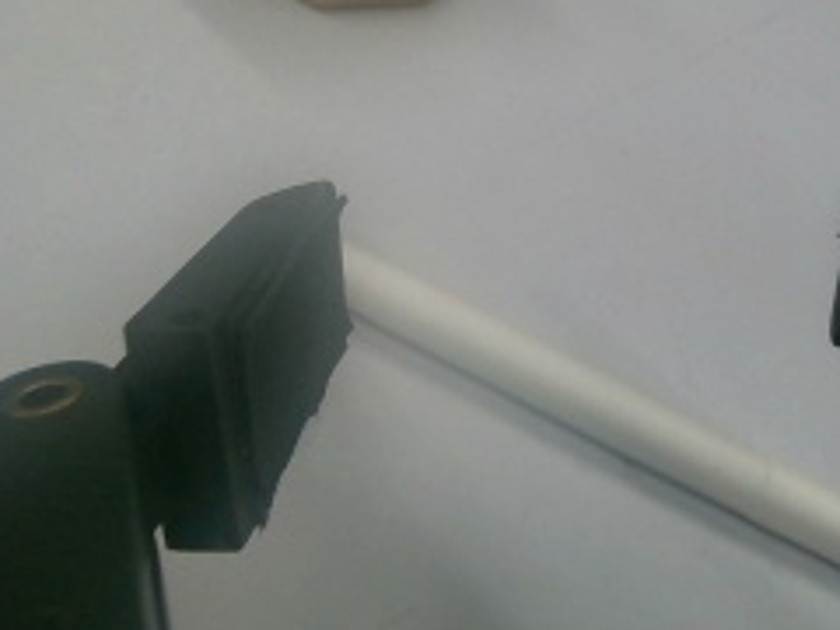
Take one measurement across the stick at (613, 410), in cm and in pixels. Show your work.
Physical size ≈ 1.3 cm
Edge pixels: (598, 441), (627, 385)
Size in pixels = √((627 − 598)² + (441 − 385)²) = 63 px
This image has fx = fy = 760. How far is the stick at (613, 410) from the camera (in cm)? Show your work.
Distance from the camera = focal length × physical size / size in pixels = 760 × 1.3 / 63 = 15.7 cm
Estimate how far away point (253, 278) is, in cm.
7.4
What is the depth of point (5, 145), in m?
0.18
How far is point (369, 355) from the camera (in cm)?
16.2
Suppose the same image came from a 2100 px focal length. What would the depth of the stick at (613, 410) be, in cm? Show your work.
Distance from the camera = focal length × physical size / size in pixels = 2100 × 1.3 / 63 = 43.3 cm
